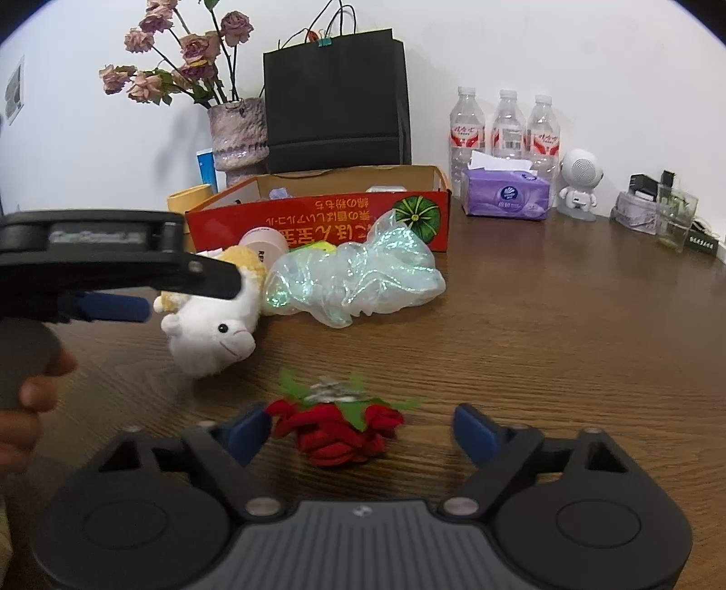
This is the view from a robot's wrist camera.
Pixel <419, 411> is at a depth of 0.186 metres.
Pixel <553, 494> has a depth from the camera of 0.054 metres.
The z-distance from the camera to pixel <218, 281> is 0.150 metres.
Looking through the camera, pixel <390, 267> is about 0.234 metres away.
